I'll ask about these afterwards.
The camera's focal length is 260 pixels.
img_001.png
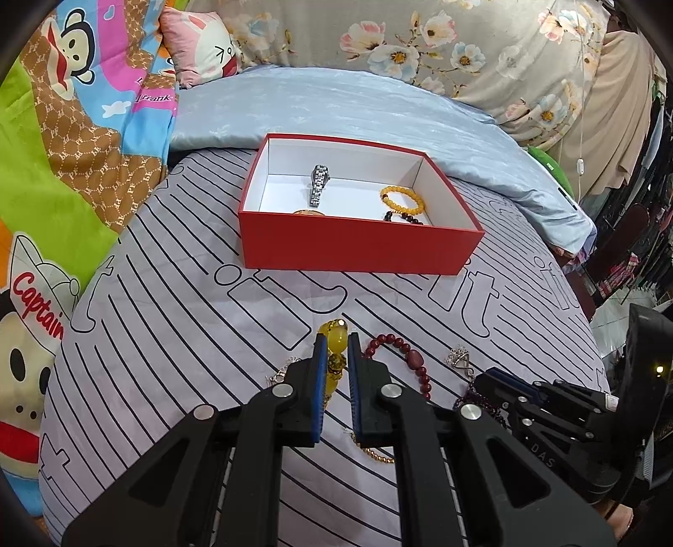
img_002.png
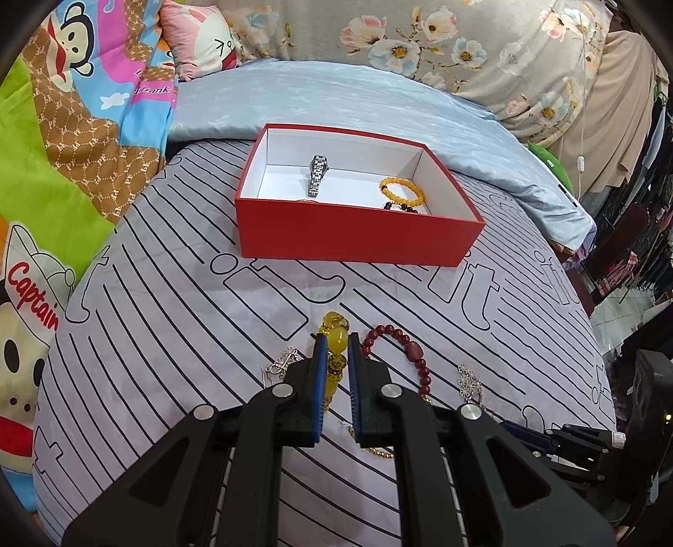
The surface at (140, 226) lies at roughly 22.2 centimetres from the camera.
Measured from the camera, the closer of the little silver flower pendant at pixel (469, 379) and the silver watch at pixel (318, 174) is the little silver flower pendant.
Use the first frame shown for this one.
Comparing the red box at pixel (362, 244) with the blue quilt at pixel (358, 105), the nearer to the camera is the red box.
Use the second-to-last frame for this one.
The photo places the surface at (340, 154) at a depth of 33.2 centimetres.
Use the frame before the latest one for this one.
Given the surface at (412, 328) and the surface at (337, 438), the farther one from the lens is the surface at (412, 328).
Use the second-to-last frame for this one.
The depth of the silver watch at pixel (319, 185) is 31.0 centimetres.
